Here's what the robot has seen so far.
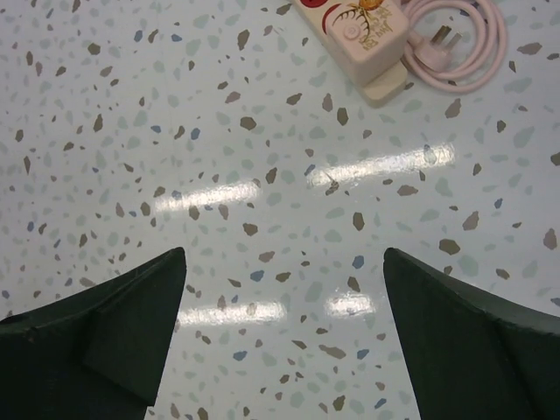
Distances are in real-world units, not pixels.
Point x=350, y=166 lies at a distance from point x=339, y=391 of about 10.2 inches.
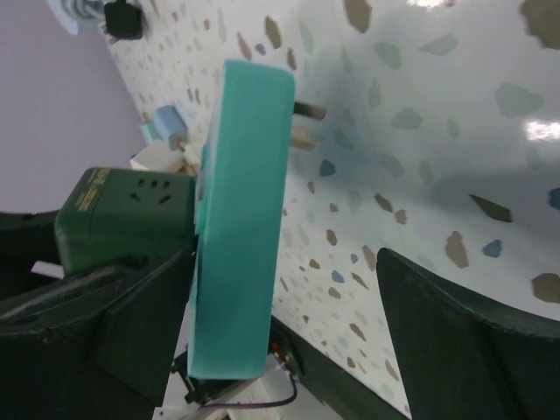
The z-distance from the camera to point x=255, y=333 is 5.5 inches.
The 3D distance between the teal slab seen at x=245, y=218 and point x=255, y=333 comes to 1.9 inches.
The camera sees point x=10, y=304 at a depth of 5.8 inches.
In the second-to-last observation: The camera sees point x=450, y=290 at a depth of 3.8 inches.
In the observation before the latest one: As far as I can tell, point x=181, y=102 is 17.1 inches from the camera.
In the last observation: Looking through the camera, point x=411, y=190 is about 6.8 inches away.
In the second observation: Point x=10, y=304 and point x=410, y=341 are 6.5 inches apart.
